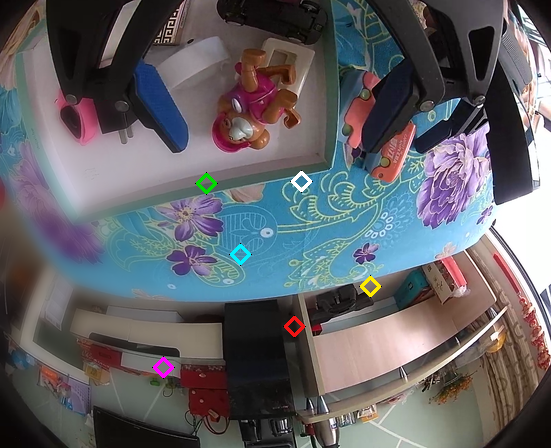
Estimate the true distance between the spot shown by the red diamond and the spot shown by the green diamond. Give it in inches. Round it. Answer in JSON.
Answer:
{"estimate_in": 45}
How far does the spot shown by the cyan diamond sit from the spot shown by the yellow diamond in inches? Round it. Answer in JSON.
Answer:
{"estimate_in": 51}
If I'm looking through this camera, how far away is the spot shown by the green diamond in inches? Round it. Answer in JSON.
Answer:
{"estimate_in": 7}
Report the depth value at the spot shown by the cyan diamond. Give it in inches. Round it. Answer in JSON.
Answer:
{"estimate_in": 10}
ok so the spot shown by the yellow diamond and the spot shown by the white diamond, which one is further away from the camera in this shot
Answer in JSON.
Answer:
{"estimate": "spot shown by the yellow diamond"}
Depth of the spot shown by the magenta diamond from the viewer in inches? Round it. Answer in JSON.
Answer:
{"estimate_in": 34}
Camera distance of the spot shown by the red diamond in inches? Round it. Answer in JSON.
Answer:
{"estimate_in": 43}
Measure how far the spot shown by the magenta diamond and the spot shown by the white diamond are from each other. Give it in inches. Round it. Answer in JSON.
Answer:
{"estimate_in": 53}
